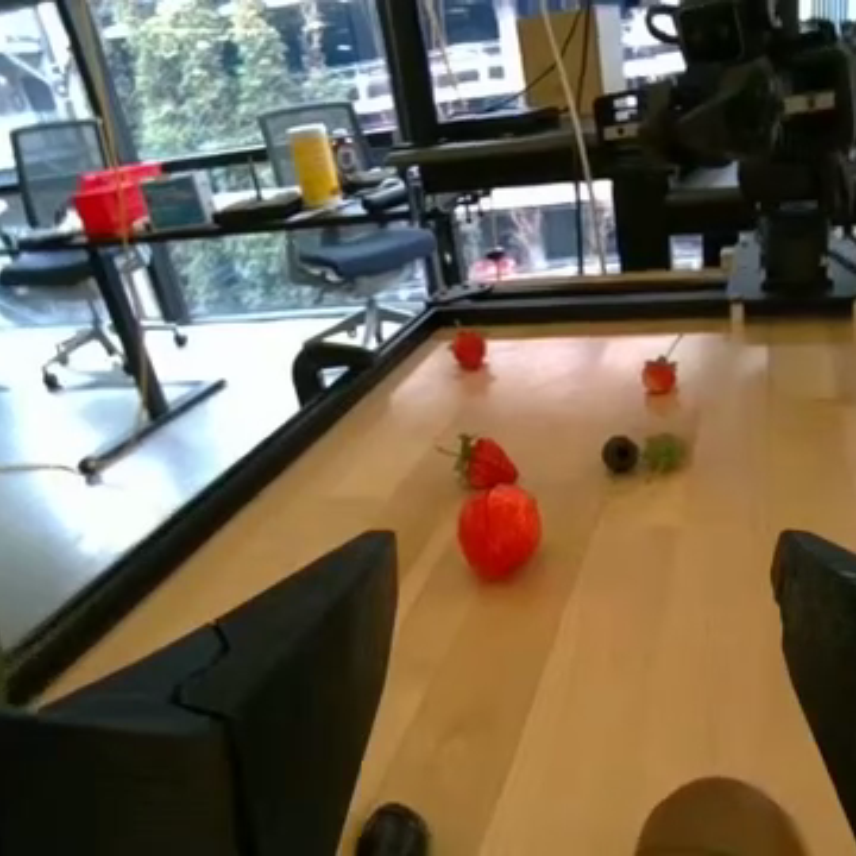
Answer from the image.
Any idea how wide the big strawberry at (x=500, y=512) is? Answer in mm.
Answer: I'd put it at 44 mm.
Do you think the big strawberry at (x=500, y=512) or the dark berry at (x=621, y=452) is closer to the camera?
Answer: The closer one is the big strawberry.
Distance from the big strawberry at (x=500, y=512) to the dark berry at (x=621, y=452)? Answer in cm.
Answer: Approximately 13.0 cm.
